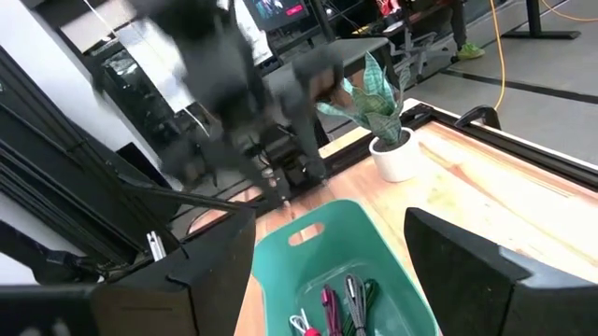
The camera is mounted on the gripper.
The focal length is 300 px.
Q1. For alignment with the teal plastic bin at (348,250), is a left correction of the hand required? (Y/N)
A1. N

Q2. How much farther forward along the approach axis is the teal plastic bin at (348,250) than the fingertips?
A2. 0.314 m

